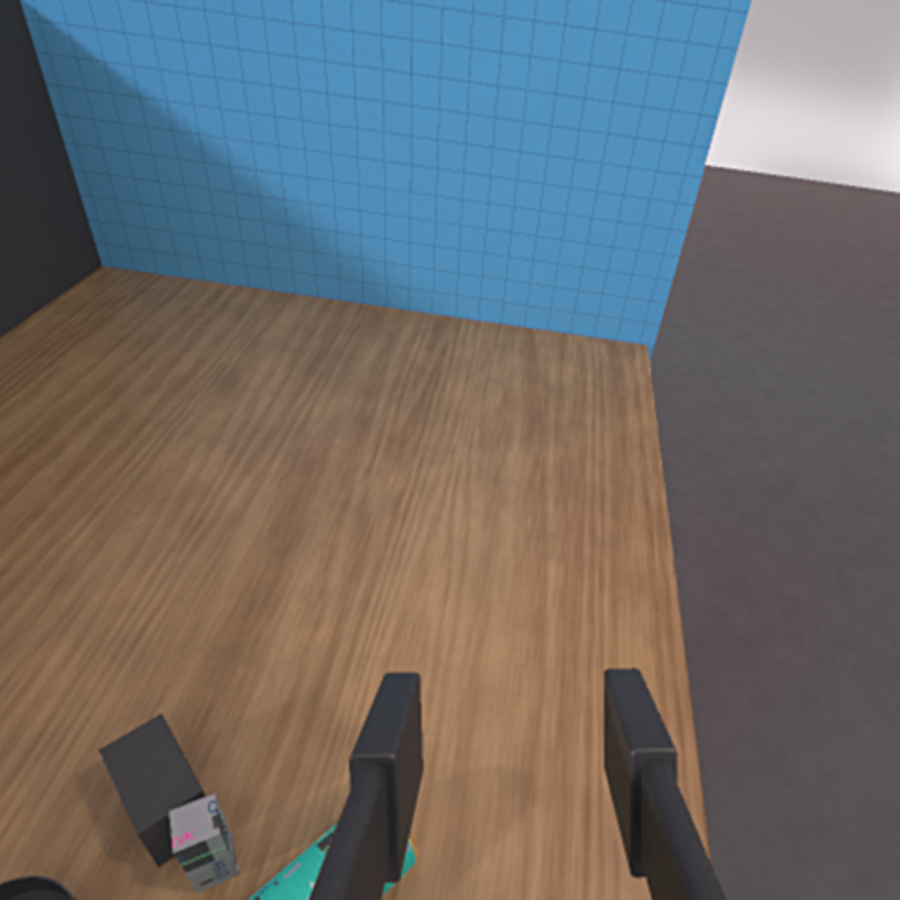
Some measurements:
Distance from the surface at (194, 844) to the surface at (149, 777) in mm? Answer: 65
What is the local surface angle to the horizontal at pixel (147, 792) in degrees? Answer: 0
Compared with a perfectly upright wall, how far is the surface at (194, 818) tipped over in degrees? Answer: 90
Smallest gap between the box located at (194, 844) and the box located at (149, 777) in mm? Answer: 6
